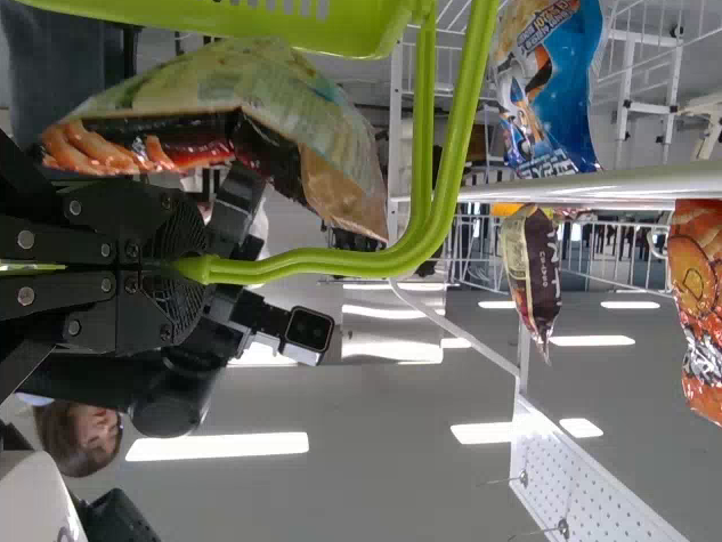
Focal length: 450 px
**Compute the norm of the vector from point (175,158) to point (173,122). In millimetres, please. No need to be exact.**
15 mm

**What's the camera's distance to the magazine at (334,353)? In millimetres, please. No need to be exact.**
I don't see any magazine in this image.

**Give the pixel coordinates of the green basket handle.**
(339,261)

